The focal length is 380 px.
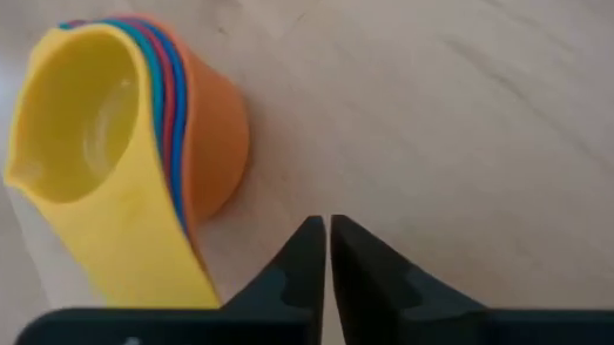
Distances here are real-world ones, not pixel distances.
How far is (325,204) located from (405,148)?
0.128 ft

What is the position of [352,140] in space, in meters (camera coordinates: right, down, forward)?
(0.019, -0.013, 0.159)

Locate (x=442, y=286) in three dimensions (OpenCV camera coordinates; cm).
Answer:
(2.3, 2.0, 6.7)

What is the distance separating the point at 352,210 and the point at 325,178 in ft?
0.057

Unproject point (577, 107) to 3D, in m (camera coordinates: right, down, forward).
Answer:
(0.092, -0.022, 0.133)

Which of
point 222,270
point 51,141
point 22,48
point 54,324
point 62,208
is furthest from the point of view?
point 22,48

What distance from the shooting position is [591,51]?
0.135m

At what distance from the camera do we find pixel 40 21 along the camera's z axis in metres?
0.251

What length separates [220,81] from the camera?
15.4 centimetres

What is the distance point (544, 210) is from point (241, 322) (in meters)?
0.129

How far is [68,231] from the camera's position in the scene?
0.119m

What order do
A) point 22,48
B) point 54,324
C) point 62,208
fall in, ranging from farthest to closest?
point 22,48
point 62,208
point 54,324

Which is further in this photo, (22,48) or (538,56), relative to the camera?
(22,48)

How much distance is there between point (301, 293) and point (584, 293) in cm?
10.9

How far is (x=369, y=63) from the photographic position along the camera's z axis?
0.533 feet

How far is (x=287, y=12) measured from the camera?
18.1 cm

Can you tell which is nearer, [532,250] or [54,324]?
[54,324]

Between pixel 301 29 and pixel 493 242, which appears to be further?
pixel 301 29

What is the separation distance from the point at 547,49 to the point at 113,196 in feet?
0.514

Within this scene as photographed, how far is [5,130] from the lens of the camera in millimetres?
244

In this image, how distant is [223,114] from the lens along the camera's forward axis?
0.146 metres

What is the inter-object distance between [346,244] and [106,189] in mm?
78

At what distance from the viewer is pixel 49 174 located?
0.138 m
